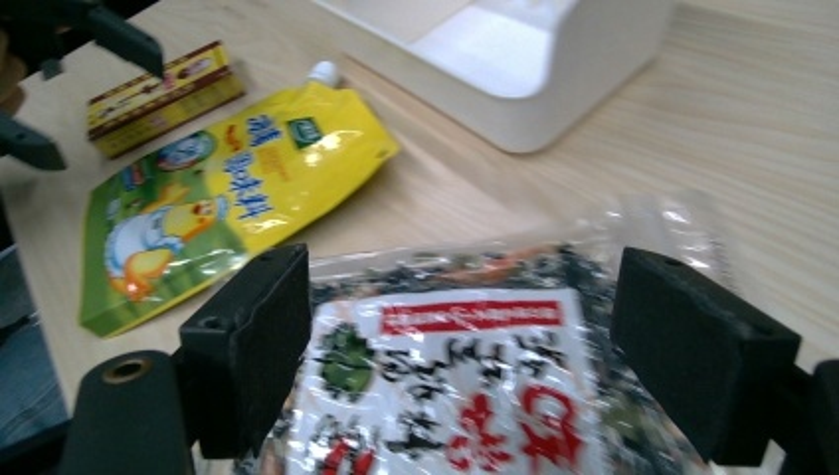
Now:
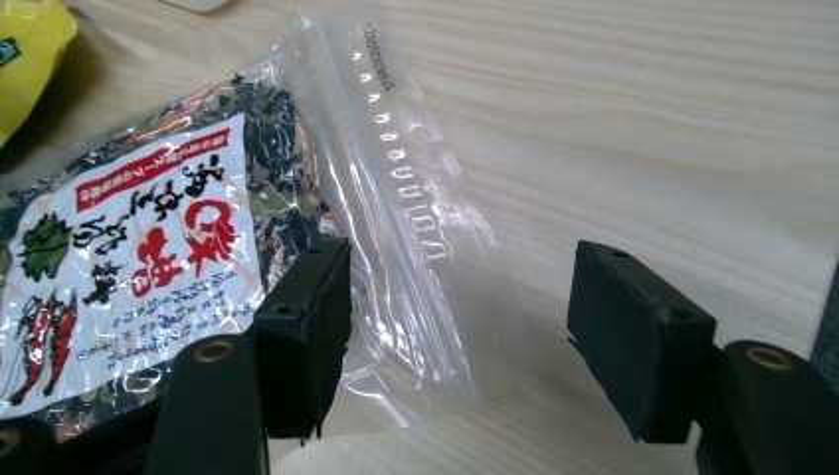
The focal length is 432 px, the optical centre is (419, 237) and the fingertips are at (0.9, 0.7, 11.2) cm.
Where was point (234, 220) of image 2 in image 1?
[580, 423]
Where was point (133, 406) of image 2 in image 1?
out of view
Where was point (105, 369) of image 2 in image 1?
out of view
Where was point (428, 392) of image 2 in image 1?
out of view
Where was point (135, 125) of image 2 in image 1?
[447, 258]
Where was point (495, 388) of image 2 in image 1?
out of view
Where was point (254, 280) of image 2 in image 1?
out of view
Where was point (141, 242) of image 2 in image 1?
[463, 404]
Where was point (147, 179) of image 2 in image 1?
[466, 329]
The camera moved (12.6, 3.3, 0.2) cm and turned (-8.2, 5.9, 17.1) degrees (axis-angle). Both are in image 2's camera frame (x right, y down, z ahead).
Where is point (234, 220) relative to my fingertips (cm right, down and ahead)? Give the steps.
Same point in image 1: (580, 423)
Lens distortion: small
With the camera's turn undone = (580, 423) rotated by (8.2, -5.9, -17.1) degrees = (561, 305)
Shift in x = 561 − 234 = 327 px
Pixels from centre = 561 − 419 = 142 px
Depth = (focal length × move right − pixels from centre × move ahead) ÷ shift = (432 × 12.6 − 142 × 0.2) ÷ 327 = (5443.2 − 28.4) ÷ 327 = 5414.8 ÷ 327 = 16.6 cm
Right of the camera = (x − centre x) × depth ÷ focal length = (234 − 419) × 16.6 ÷ 432 = -7.1 cm
Down from the camera = (y − centre y) × depth ÷ focal length = (220 − 237) × 16.6 ÷ 432 = -0.7 cm
From the fingertips = (right, down, depth) − fingertips = (-7.1, -0.7, 16.6) − (0.9, 0.7, 11.2) = (-8.0, -1.4, 5.4) cm
Would closing now pinch that exact spot? no
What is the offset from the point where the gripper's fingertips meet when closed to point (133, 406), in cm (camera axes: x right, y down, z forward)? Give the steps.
Same point in image 1: out of view, so can't triangulate
Depth ≈ 15.0 cm
Right of the camera = (x − centre x) × depth ÷ focal length = (133 − 419) × 15.0 ÷ 432 = -9.9 cm
Down from the camera = (y − centre y) × depth ÷ focal length = (406 − 237) × 15.0 ÷ 432 = 5.9 cm
From the fingertips = (right, down, depth) − fingertips = (-9.9, 5.9, 15.0) − (0.9, 0.7, 11.2) = (-10.8, 5.2, 3.8) cm
Would closing now pinch that exact spot? no
